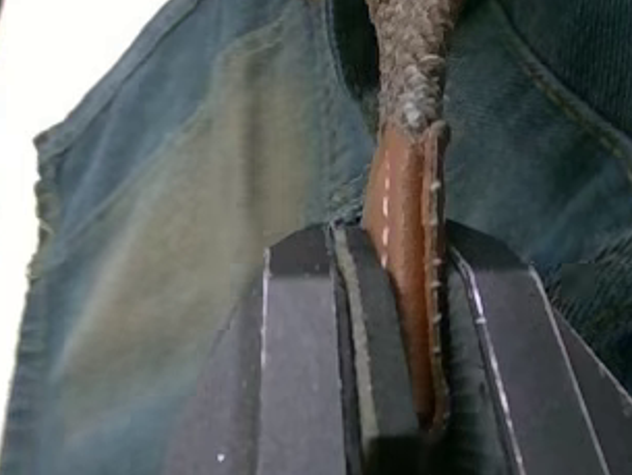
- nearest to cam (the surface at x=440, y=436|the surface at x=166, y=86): the surface at x=440, y=436
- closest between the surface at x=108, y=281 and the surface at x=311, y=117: the surface at x=311, y=117
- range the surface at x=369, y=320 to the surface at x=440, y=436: 1.2 centimetres
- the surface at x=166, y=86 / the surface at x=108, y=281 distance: 8.6 centimetres
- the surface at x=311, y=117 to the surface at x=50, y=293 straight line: 19.7 centimetres
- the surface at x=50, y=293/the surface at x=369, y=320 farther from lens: the surface at x=50, y=293
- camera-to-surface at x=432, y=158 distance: 8.2 centimetres
